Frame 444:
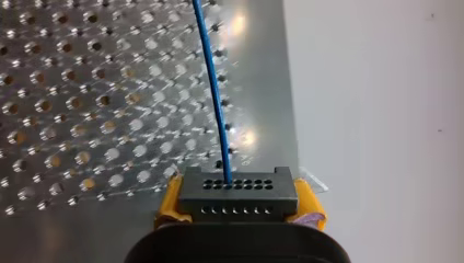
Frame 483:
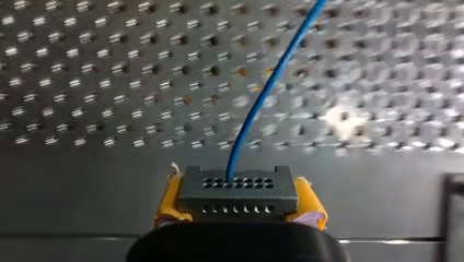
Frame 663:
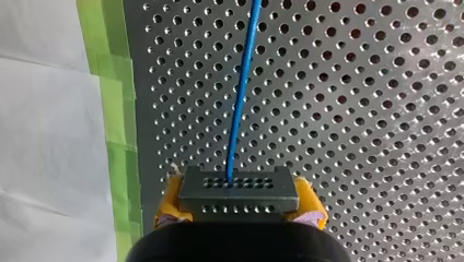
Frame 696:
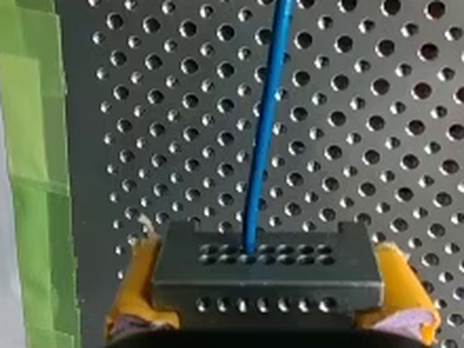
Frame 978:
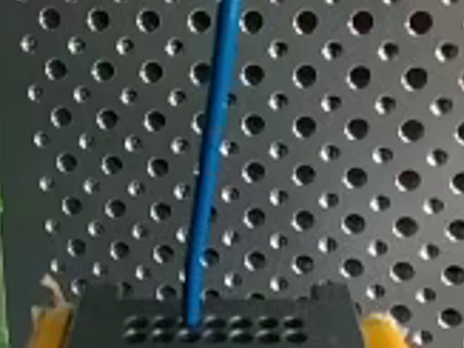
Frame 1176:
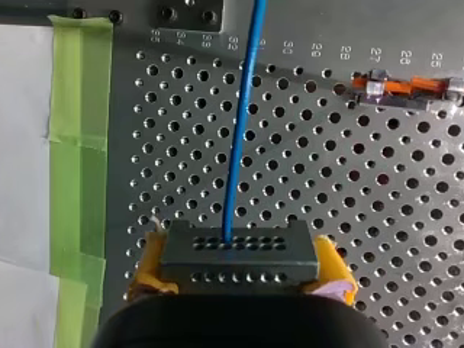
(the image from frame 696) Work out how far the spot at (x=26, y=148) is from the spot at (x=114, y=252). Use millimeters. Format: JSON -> {"answer_mm": 85}
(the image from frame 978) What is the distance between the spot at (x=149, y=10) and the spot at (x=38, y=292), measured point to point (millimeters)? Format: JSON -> {"answer_mm": 143}
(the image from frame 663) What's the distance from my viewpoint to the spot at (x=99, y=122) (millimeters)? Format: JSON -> {"answer_mm": 392}
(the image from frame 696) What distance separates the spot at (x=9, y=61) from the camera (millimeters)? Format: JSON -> {"answer_mm": 365}
